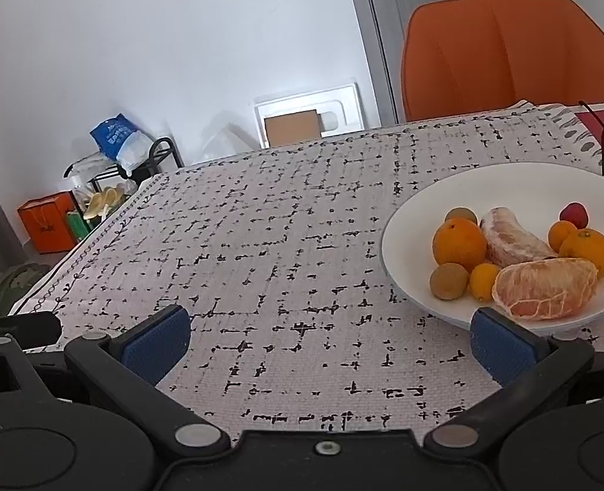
Question: Camera-to-point (x=457, y=335) range?
Answer: About 27 centimetres

Question: Please identify which of point (x=120, y=325) and point (x=105, y=149) is nearest the camera.
Answer: Point (x=120, y=325)

Question: Is it point (x=573, y=333) or point (x=76, y=104) that's farther from the camera?
Answer: Point (x=76, y=104)

Question: Camera distance of point (x=372, y=120)?
Answer: About 183 centimetres

Question: Tell me the distance from the viewpoint to point (x=164, y=80).
Answer: About 192 centimetres

Question: Give an estimate of the distance between point (x=457, y=335) and point (x=164, y=80).
Answer: About 200 centimetres

